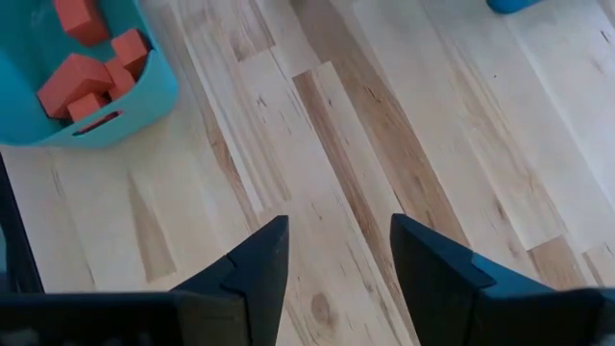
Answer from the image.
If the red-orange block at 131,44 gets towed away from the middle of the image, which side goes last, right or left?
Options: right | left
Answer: right
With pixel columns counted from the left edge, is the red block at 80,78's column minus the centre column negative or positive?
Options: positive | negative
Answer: negative
